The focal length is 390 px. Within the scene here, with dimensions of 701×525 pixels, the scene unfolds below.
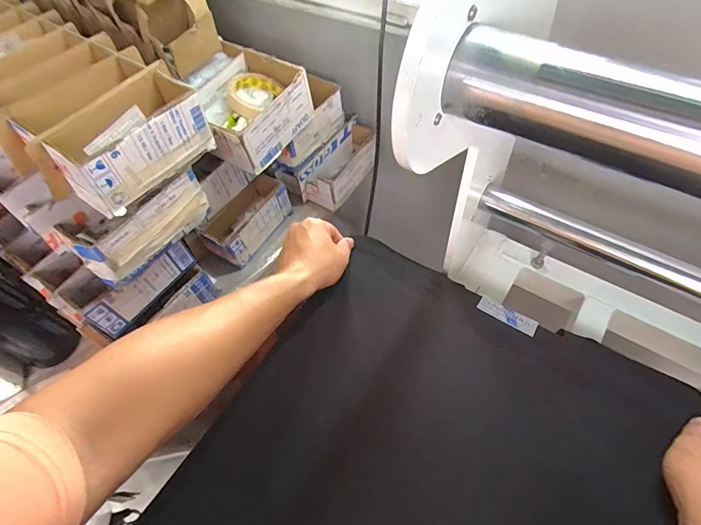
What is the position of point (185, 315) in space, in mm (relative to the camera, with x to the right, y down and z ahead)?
(-149, 48, 356)

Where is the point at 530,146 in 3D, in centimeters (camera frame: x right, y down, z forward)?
(28.6, -18.4, 62.6)

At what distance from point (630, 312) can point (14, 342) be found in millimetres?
921

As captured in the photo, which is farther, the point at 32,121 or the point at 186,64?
the point at 186,64

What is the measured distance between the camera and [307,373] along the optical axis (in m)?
0.45

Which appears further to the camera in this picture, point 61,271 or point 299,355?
point 61,271

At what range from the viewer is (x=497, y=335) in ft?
1.53

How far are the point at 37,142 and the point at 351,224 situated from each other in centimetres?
65.1

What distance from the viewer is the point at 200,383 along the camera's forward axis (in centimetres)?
32.8

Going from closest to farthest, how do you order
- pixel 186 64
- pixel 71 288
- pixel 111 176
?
pixel 111 176 < pixel 71 288 < pixel 186 64

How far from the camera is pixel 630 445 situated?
390 millimetres

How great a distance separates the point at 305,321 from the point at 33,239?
42.6 centimetres

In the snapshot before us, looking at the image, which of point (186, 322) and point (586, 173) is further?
point (586, 173)

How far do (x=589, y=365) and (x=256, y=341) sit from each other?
14.40 inches

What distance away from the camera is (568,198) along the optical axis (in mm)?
646

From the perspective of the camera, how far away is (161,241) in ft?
1.67

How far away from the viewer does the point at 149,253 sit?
0.50 meters

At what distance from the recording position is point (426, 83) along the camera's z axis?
204mm

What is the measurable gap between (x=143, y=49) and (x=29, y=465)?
1.828ft

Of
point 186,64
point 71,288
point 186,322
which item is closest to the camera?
point 186,322

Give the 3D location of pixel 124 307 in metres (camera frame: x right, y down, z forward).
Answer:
(-0.308, 0.061, 0.536)

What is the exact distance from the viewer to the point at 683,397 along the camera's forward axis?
1.375 ft

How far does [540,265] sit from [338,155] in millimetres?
438
